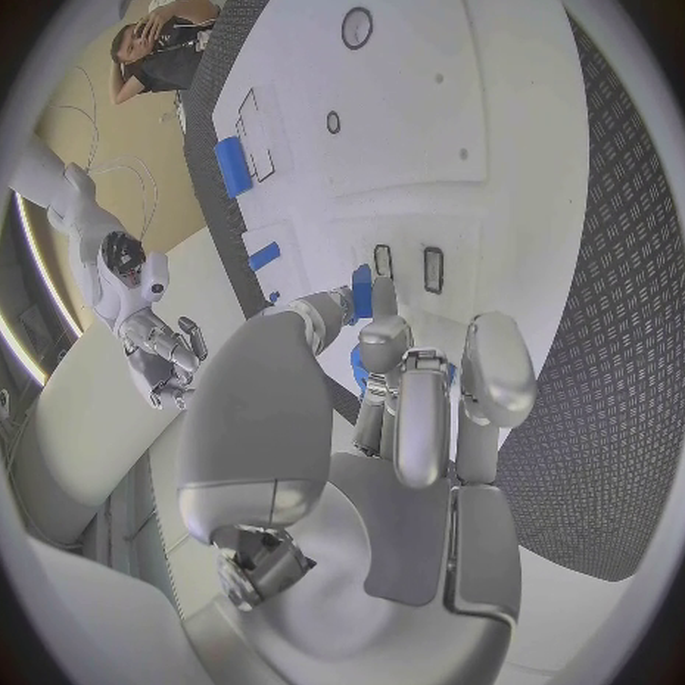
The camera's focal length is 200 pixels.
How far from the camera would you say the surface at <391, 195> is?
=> 104 millimeters
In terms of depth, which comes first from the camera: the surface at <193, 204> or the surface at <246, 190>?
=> the surface at <246, 190>
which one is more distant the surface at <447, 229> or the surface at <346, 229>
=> the surface at <346, 229>
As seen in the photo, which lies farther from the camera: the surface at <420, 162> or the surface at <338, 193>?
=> the surface at <338, 193>
